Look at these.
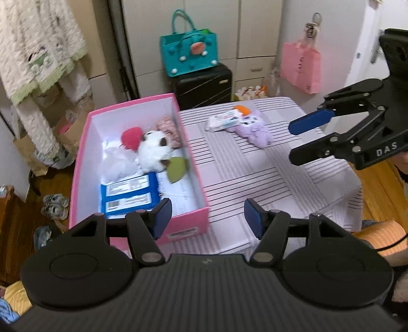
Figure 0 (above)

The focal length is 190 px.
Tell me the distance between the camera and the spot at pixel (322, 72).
about 878 mm
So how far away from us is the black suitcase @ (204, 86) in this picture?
about 1002 mm
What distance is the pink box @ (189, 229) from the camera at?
about 274 mm
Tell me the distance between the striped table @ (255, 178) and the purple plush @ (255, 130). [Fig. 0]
about 124 mm
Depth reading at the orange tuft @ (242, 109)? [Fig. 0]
about 488 mm
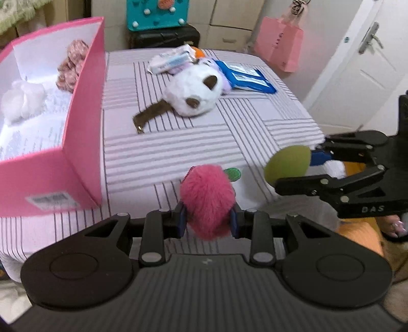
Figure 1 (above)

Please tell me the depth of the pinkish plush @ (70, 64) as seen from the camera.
about 229 mm
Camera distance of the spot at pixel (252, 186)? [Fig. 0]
about 382 mm
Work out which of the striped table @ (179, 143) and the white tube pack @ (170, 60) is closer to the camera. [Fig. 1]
the striped table
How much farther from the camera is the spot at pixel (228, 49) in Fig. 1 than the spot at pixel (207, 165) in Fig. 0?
788 mm
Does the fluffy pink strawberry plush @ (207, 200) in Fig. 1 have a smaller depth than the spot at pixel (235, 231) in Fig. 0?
yes
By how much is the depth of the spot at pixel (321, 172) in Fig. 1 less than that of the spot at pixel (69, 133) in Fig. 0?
545 mm
